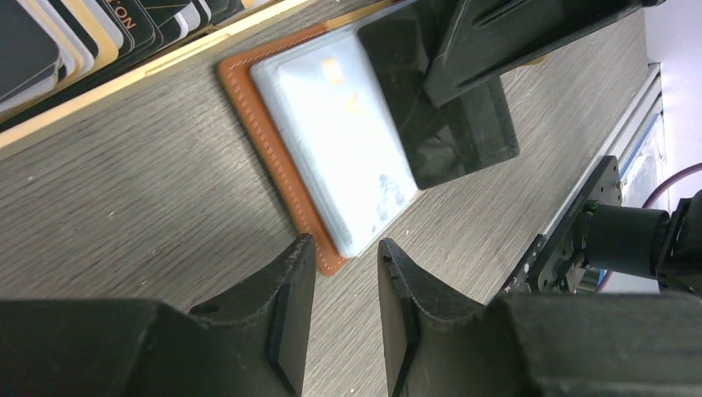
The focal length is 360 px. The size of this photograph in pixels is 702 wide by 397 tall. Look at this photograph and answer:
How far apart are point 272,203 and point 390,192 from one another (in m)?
0.059

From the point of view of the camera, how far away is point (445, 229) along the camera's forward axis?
23.4 cm

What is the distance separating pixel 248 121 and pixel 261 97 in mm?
11

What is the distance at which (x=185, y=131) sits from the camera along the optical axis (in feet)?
0.434

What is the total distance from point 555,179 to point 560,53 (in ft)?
0.360

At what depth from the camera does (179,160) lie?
132 millimetres

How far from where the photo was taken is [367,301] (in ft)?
0.644

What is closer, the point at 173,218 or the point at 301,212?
the point at 173,218

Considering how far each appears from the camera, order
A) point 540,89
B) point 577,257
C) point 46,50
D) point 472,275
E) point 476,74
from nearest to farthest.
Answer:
point 46,50
point 476,74
point 472,275
point 540,89
point 577,257

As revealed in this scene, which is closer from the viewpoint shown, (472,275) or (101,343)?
(101,343)

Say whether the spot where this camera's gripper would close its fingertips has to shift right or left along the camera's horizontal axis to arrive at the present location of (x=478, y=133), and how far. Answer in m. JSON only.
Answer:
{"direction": "right", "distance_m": 0.066}

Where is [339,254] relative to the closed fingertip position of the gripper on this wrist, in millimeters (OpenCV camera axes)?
(-3, 8, 22)

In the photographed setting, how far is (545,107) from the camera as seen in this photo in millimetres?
301

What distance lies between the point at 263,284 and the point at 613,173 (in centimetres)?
43.2

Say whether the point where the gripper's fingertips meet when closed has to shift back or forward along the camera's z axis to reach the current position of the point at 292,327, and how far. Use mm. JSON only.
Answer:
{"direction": "back", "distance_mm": 57}

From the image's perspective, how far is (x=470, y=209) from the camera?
0.248m

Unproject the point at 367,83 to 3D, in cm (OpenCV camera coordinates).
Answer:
(0.8, -5.5, 16.7)

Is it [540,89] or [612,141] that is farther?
[612,141]

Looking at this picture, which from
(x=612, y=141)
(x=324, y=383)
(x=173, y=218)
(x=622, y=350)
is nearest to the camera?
(x=622, y=350)

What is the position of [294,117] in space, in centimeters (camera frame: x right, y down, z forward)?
(-2.3, -3.4, 14.4)

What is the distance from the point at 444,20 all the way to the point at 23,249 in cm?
18.0

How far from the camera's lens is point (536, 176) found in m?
0.302

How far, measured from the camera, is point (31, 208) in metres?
0.108

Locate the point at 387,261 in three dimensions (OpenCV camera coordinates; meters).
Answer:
(0.011, 0.019, 0.110)

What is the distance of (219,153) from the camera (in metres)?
0.141

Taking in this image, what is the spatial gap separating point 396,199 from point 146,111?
116mm

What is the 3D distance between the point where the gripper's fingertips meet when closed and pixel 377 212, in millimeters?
33
